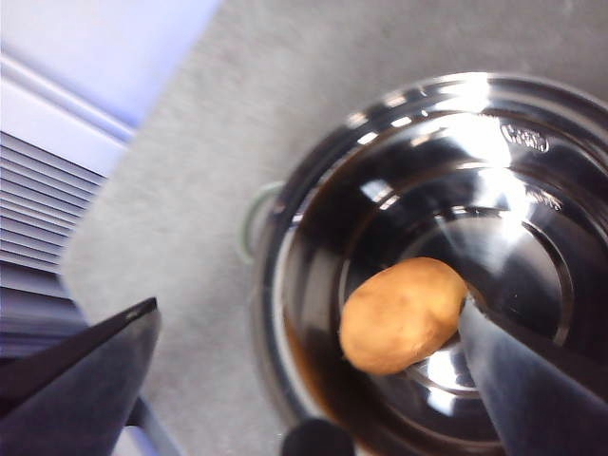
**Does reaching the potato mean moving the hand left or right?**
To reach the potato, the hand has to go right.

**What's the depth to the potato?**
The distance between the lens and the potato is 257 mm.

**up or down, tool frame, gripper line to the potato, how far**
According to the wrist camera, the potato sits relative to the claw's center line at 70 mm down.

